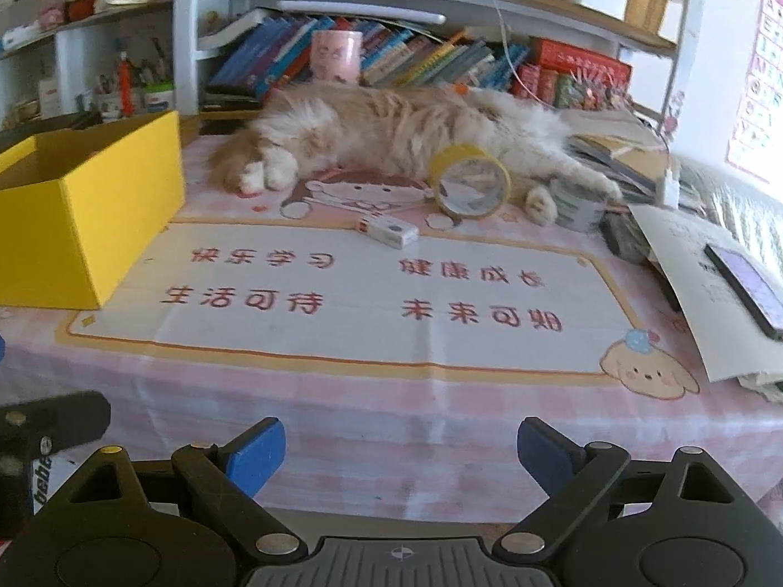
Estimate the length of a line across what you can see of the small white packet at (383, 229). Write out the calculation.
Actual span ~ 5.6 cm
Opposite edges: (362, 221), (415, 241)
Apparent span = sqrt((415 - 362)**2 + (241 - 221)**2) = 57 px
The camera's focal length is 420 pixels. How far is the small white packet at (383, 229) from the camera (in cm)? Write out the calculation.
Depth = focal length * actual span / apparent span = 420 * 5.6 / 57 = 41.3 cm
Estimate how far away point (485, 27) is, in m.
0.67
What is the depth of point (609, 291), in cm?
38.5
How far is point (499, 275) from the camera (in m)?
0.38
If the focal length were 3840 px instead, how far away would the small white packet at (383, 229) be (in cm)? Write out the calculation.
Depth = focal length * actual span / apparent span = 3840 * 5.6 / 57 = 377.3 cm
